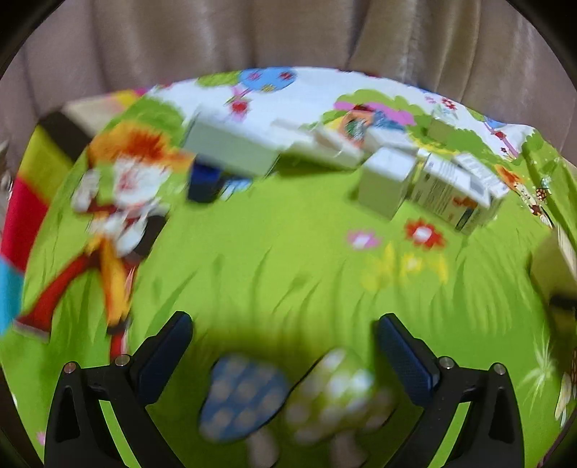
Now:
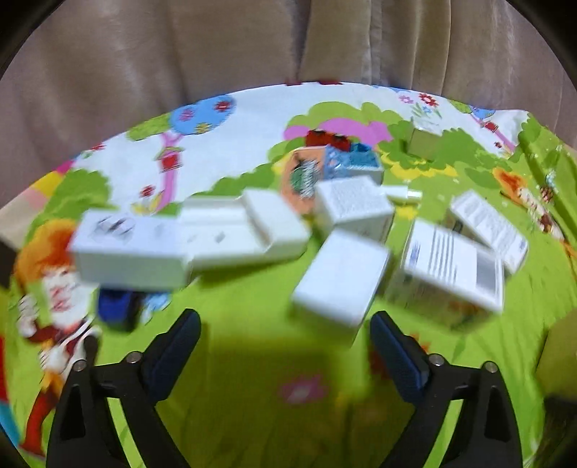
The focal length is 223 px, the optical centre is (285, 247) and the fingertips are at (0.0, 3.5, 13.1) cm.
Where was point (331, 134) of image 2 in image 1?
[372, 110]
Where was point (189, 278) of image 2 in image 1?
[270, 171]
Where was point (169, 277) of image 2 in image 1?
[259, 163]
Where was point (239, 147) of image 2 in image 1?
[299, 107]
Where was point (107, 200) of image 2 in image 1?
[181, 123]
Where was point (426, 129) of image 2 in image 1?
[443, 119]
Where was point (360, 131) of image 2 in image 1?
[392, 114]
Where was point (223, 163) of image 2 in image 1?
[285, 115]
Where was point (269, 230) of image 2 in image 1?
[339, 144]
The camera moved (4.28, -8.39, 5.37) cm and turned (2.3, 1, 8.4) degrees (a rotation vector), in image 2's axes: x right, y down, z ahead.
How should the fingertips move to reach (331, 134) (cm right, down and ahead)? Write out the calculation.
Match in image 1: (372, 110)
Lens distortion: too large to triangulate
Estimated depth: about 21.3 cm
Right of the camera: about 5.0 cm
Down from the camera: about -12.2 cm
From the fingertips = (right, down, depth) - fingertips = (5.0, -12.2, 21.3) - (0.0, 3.5, 13.1) = (5.0, -15.7, 8.2) cm
Between the fingers? no
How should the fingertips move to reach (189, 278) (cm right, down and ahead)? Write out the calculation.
Match in image 1: (270, 171)
Lens distortion: too large to triangulate
Estimated depth: about 15.1 cm
Right of the camera: about -7.0 cm
Down from the camera: about 2.2 cm
From the fingertips = (right, down, depth) - fingertips = (-7.0, 2.2, 15.1) - (0.0, 3.5, 13.1) = (-7.0, -1.3, 2.0) cm
Between the fingers? no
